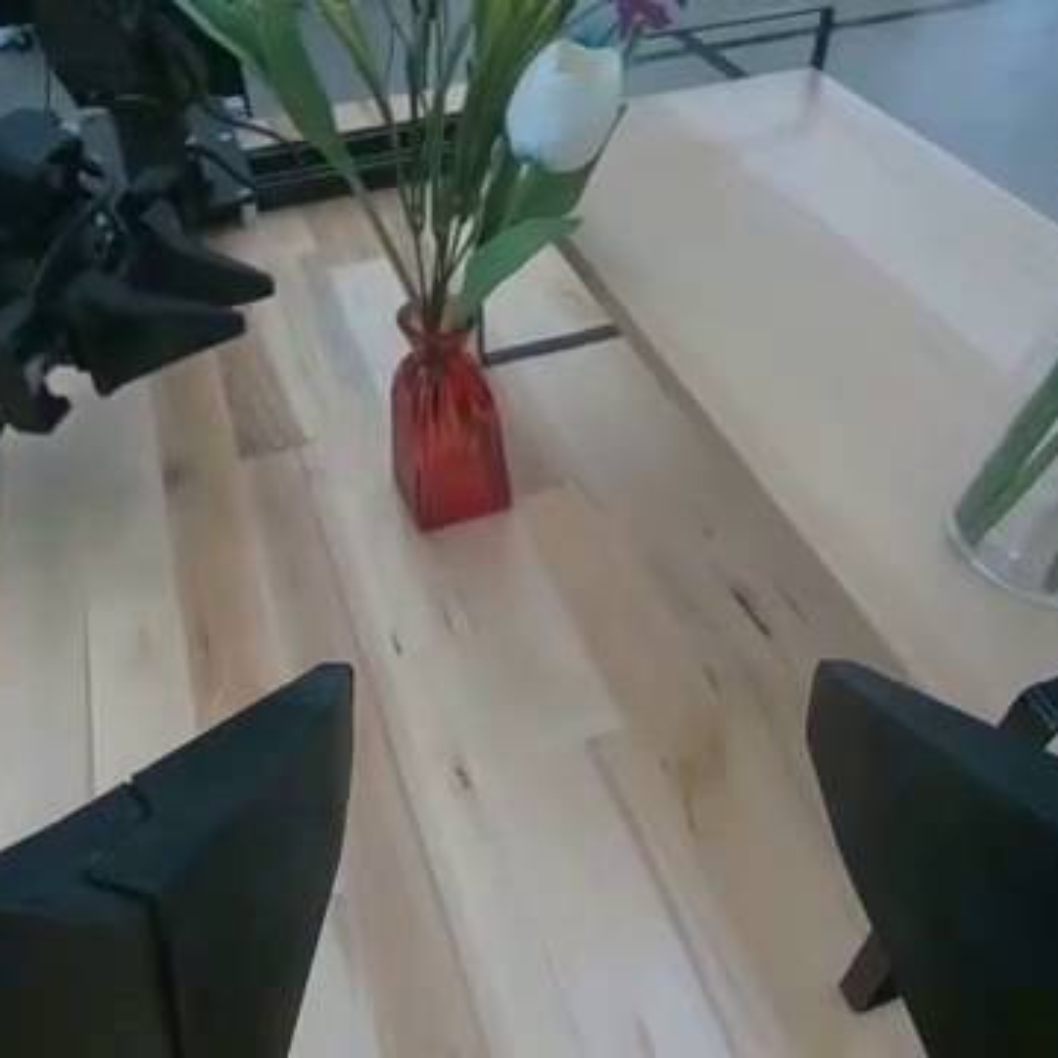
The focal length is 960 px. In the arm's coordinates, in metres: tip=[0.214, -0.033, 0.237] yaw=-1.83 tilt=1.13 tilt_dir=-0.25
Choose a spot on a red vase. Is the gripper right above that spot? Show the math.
Red vase: pixel (448, 424)
Where the gripper would land: below the image
Offset right in the image ≈ -0.036 m
Offset up in the image ≈ 0.300 m
Image right, in the arm's axes = (cos(yaw), sin(yaw)) = (cos(-1.83), sin(-1.83)) = (-0.256, -0.967)
Image up, in the arm's axes = (-sin(yaw), cos(yaw)) = (0.967, -0.256)
Move = offset right * image right + offset up * image up = -0.036 * (-0.256, -0.967) + 0.300 * (0.967, -0.256) = (0.299, -0.042) m
Target = tip + move = (0.214, -0.033) + (0.299, -0.042) = (0.513, -0.075) m
Distance to move = sqrt(0.299^2 + (-0.042)^2) = 0.302 m
Lined up (within 0.02 m)? 0.302 >= 0.02, so no
